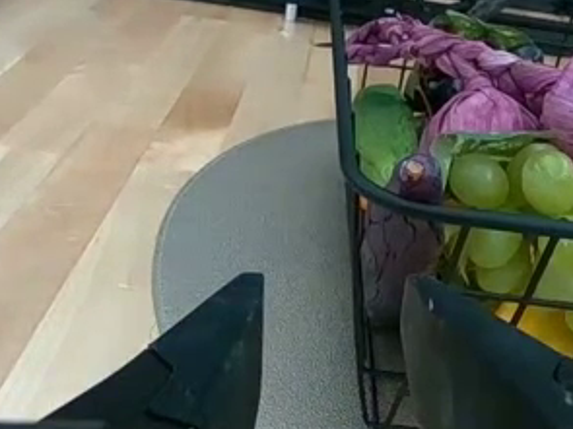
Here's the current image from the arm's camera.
For this image, determine the depth of the point at (290, 383).
(1) 28.3cm
(2) 47.3cm
(3) 16.9cm
(1)
For this image, is the camera closer to the point at (280, 183) or not, when compared with the point at (259, 123)?
(1) No
(2) Yes
(2)
Does the point at (234, 307) or the point at (391, 340) sit farther from the camera?
(1) the point at (234, 307)
(2) the point at (391, 340)
(2)
What's the distance to the point at (18, 385) from the camera position?
(1) 39.2cm
(2) 84.5cm
(3) 26.7cm
(4) 57.6cm
(3)
